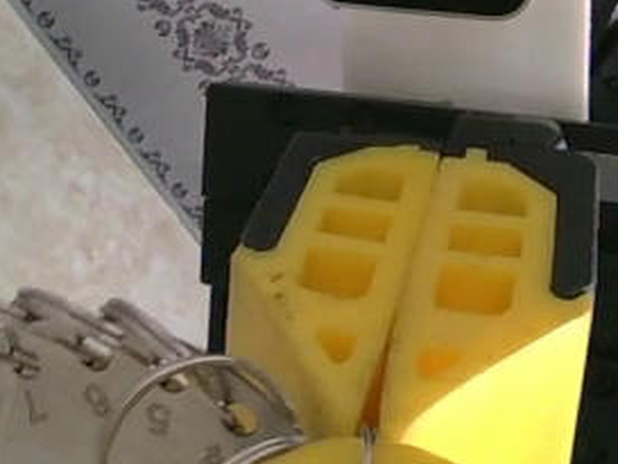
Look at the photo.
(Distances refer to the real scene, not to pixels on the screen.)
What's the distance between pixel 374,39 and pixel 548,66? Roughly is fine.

4 cm

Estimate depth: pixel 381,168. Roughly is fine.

15 cm

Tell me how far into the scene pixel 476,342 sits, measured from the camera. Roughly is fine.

11 cm

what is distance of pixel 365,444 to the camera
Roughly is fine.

9 cm

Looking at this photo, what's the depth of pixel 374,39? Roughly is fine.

18 cm

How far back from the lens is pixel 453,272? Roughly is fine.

12 cm

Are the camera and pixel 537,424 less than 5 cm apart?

no

